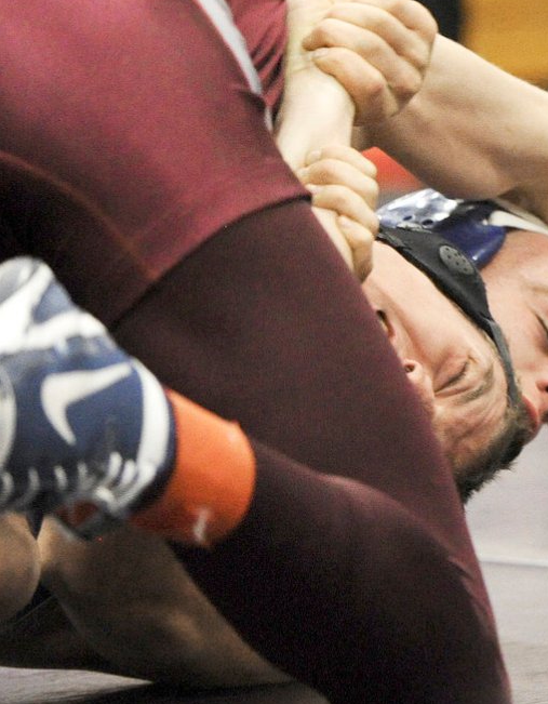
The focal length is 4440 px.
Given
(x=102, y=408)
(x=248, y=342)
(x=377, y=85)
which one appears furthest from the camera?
(x=377, y=85)

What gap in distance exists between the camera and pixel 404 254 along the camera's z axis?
4.20 m

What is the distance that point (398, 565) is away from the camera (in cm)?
302

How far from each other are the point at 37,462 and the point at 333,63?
1.20 meters

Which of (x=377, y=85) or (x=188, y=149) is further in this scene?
(x=377, y=85)

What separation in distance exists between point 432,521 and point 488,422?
996 millimetres

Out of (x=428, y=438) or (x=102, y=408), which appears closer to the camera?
(x=102, y=408)

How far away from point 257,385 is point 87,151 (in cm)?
21

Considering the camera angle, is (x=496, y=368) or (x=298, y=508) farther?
(x=496, y=368)

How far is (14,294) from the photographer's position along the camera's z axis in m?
2.65

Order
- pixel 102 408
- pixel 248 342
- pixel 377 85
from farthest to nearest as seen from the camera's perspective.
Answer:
pixel 377 85 > pixel 248 342 > pixel 102 408

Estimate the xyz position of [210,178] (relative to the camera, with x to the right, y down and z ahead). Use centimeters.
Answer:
(-4, -12, 301)

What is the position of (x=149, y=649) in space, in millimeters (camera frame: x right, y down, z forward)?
(-105, 252, 3768)

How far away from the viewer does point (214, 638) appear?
3.81 m

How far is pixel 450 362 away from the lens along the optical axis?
4093 mm

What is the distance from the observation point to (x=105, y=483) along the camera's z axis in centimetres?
262

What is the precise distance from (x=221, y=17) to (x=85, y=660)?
0.77 m

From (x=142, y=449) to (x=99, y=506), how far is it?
6cm

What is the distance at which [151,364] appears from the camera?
3050mm

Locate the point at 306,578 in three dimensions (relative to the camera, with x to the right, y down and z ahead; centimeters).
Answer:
(2, 15, 292)

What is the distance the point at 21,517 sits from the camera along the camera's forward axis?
3.60 m

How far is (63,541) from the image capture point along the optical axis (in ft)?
12.1

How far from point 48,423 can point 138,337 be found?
0.49m
